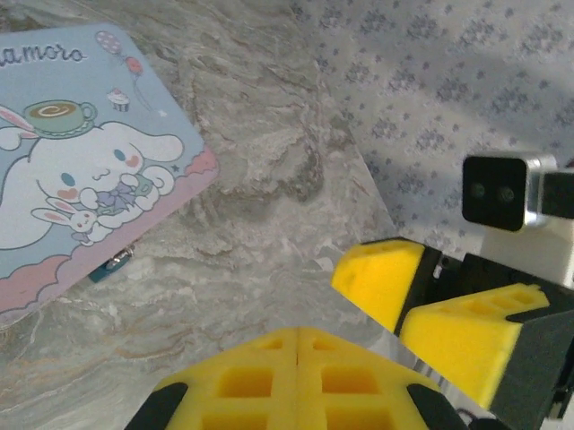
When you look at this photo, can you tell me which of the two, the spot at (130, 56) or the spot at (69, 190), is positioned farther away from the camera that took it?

The spot at (130, 56)

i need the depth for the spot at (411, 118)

58.5 cm

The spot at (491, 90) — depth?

50.9 cm

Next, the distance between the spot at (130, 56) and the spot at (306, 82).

37.8 cm

